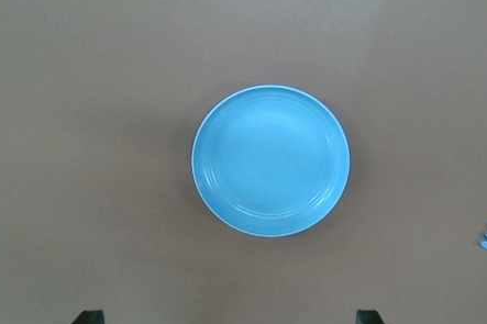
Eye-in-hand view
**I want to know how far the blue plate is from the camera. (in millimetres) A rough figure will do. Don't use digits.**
Five hundred fifty-one millimetres

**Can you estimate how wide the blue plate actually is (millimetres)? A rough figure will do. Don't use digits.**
One hundred ninety-five millimetres

